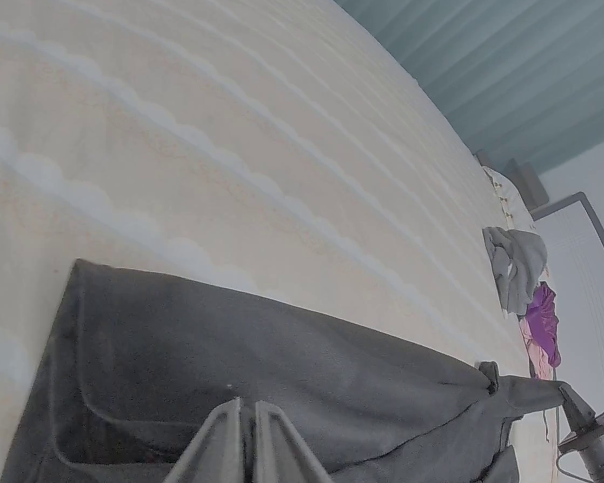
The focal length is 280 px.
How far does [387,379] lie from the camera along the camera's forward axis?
0.601 ft

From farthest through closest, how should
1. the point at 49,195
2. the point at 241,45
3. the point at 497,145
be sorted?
the point at 497,145
the point at 241,45
the point at 49,195

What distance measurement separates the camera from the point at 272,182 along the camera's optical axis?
194 millimetres

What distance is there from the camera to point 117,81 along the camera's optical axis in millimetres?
140

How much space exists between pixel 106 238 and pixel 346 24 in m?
0.92

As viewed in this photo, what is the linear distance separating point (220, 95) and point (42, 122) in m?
0.13

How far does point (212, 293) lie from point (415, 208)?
306 millimetres

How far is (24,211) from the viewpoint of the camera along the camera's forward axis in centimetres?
8.4

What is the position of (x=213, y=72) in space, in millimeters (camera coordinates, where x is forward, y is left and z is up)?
(205, 67, 141)

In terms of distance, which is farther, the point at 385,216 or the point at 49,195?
the point at 385,216

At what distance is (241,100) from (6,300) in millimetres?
207

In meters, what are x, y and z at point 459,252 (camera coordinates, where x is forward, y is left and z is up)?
(0.429, -0.253, -0.014)

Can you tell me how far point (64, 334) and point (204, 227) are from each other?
0.283 ft

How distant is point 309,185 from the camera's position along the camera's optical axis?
0.723ft

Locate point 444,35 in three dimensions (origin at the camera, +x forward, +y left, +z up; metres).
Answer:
(1.123, -0.705, 0.968)

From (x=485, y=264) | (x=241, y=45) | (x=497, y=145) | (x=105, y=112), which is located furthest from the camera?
(x=497, y=145)

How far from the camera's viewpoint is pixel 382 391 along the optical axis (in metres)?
0.18

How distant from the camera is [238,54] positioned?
241mm

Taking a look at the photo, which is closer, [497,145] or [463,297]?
[463,297]

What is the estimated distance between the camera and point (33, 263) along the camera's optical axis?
8.0 centimetres

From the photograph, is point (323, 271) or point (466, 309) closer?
point (323, 271)

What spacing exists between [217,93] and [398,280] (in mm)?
221

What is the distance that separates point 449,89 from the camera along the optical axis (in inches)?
51.95
